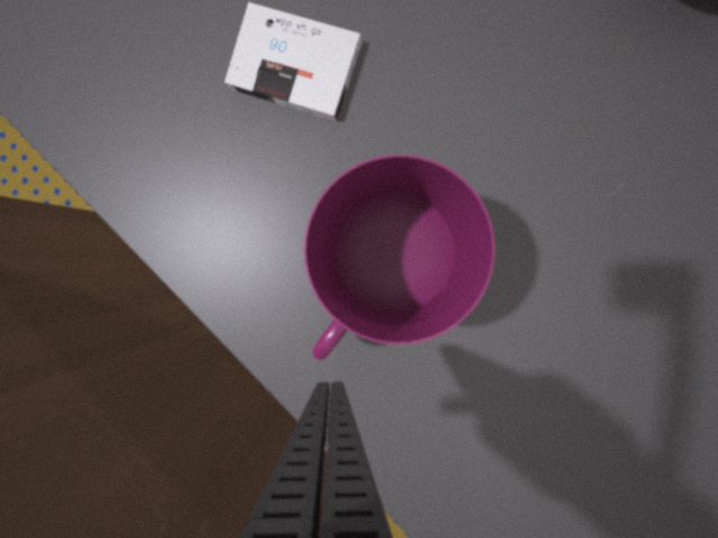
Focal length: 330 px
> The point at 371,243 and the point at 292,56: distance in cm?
14.6
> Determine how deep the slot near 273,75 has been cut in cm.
0.3
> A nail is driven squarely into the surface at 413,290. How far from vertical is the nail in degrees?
0
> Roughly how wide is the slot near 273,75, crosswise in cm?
0.6
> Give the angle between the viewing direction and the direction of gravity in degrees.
6
